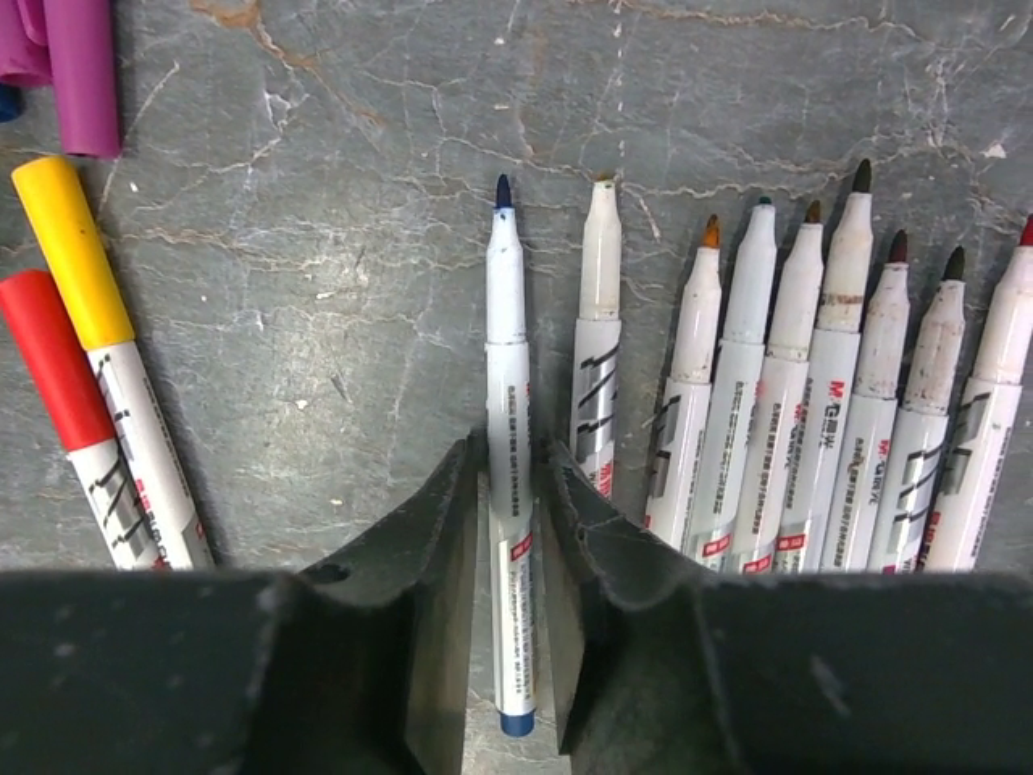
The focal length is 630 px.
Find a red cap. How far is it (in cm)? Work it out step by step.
Pixel: (29, 302)
Edges: (18, 273), (90, 444)
Size in the image = sqrt((90 - 18)**2 + (444 - 273)**2) = 186 px
Real size ~ 4.1 cm
Depth = focal length * real size / size in the image = 630 * 4.1 / 186 = 13.9 cm
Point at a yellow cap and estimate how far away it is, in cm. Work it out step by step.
Pixel: (49, 186)
Edges: (38, 161), (111, 345)
Size in the image = sqrt((111 - 38)**2 + (345 - 161)**2) = 198 px
Real size ~ 4.1 cm
Depth = focal length * real size / size in the image = 630 * 4.1 / 198 = 13.0 cm
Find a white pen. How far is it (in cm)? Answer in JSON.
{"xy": [920, 428], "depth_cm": 13.6}
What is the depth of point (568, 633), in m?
0.079
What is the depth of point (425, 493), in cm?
10.8
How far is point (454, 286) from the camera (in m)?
0.145
